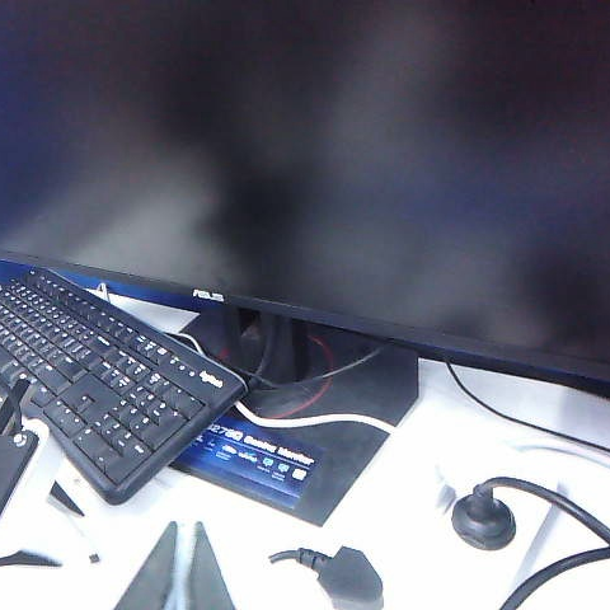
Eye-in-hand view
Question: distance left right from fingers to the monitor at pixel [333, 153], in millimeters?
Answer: 55 mm to the right

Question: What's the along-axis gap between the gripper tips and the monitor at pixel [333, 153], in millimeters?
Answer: approximately 247 mm

